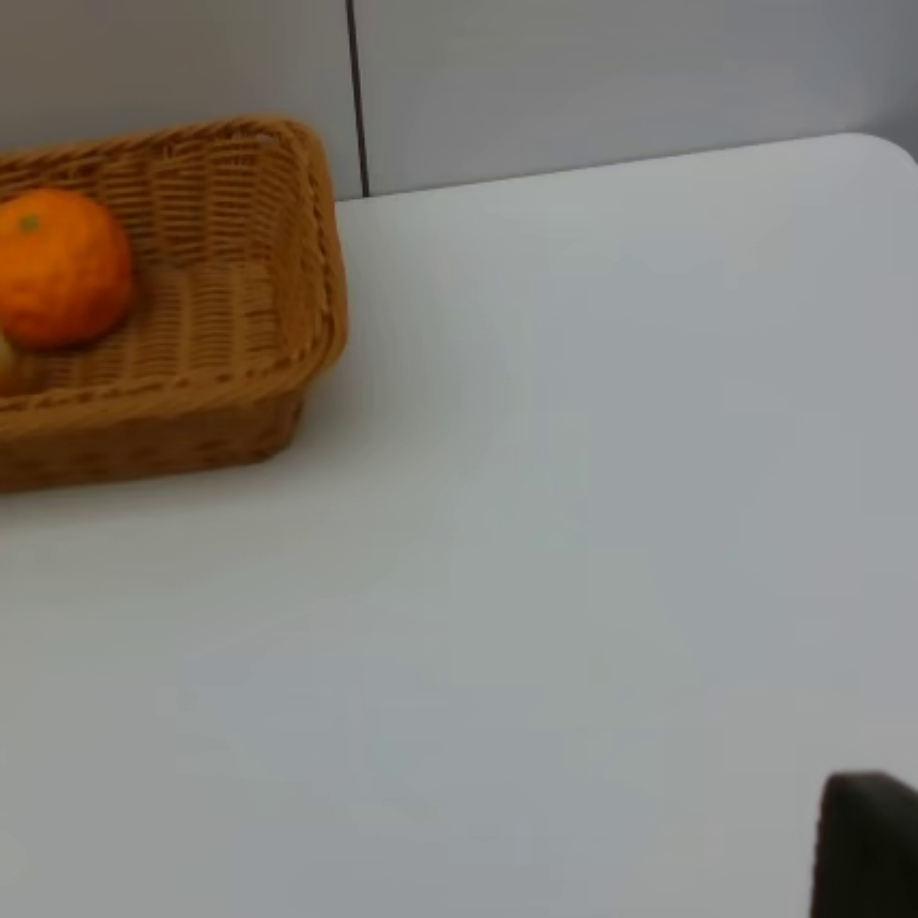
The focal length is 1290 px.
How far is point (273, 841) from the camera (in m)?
0.421
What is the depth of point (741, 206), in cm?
63.8
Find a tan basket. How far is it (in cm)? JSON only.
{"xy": [224, 202], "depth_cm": 62.6}
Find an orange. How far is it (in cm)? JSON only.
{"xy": [48, 262], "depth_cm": 56.3}
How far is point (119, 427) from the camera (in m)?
0.505
